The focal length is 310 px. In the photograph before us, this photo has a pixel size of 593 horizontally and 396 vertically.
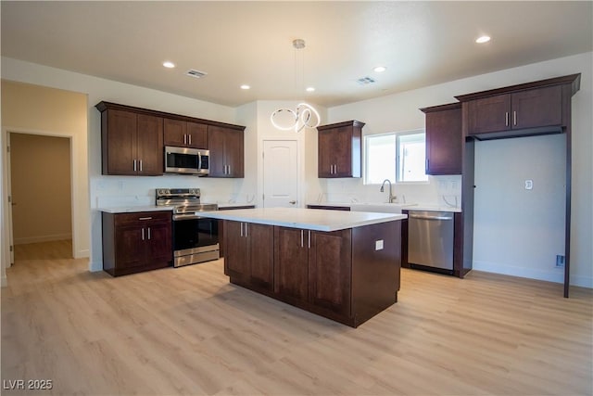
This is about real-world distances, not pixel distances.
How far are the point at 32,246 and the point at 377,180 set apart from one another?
7.11 metres

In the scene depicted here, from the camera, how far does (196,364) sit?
83.4 inches

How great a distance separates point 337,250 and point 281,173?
330cm

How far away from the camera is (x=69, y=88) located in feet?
14.0

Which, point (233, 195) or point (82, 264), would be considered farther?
point (233, 195)

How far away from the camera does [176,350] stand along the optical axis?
2305 mm

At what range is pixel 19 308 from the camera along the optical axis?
3057mm

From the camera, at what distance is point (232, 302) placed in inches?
127

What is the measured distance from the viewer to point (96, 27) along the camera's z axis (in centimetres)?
305

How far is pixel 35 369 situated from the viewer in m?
2.06

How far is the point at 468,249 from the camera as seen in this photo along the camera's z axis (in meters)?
4.34

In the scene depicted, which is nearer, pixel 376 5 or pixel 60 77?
pixel 376 5

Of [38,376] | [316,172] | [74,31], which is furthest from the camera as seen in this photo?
[316,172]

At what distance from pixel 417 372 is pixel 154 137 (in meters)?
4.55

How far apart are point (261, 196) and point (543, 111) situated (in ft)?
13.8

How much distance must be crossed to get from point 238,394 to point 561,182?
4356 mm

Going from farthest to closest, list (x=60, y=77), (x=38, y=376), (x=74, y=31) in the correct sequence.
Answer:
1. (x=60, y=77)
2. (x=74, y=31)
3. (x=38, y=376)

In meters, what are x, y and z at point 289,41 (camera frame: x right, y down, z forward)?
(-0.08, -1.70, 3.36)

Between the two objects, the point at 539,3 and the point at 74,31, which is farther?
the point at 74,31

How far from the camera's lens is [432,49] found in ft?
11.6

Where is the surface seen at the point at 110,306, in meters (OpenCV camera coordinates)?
(-1.88, 1.10, 3.13)

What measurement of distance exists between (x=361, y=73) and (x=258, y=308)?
3.36 metres

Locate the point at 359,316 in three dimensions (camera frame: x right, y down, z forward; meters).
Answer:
(0.56, 1.04, 2.71)
